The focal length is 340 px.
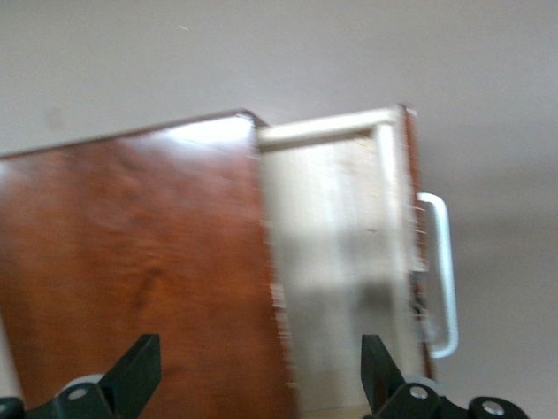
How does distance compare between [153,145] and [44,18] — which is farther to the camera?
[44,18]

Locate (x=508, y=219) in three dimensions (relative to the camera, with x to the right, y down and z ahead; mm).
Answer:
(307, 13, 451)

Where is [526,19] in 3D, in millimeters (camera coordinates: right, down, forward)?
(305, -235, 419)

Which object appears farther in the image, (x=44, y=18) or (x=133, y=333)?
(x=44, y=18)

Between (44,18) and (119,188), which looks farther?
(44,18)

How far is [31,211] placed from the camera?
0.291 m

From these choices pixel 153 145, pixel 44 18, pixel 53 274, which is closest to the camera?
pixel 153 145

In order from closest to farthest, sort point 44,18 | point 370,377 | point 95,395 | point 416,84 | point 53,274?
1. point 95,395
2. point 370,377
3. point 53,274
4. point 416,84
5. point 44,18

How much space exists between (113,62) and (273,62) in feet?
0.730

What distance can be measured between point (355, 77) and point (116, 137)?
1.015ft

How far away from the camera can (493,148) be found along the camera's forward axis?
0.441 meters

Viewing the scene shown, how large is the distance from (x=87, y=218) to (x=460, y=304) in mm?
472

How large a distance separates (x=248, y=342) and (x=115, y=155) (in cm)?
18.9

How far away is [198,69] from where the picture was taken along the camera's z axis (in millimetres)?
466

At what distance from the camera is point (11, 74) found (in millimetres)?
489

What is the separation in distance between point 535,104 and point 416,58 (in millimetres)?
161

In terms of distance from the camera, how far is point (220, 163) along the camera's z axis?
271mm

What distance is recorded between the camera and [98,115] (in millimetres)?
487

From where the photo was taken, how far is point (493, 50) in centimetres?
42.7

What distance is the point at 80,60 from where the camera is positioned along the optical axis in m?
0.478

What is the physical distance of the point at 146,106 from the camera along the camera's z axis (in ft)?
1.572

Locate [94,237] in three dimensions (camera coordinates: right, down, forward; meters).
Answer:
(-0.156, 0.024, 0.289)

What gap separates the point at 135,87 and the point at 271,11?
21.0 cm
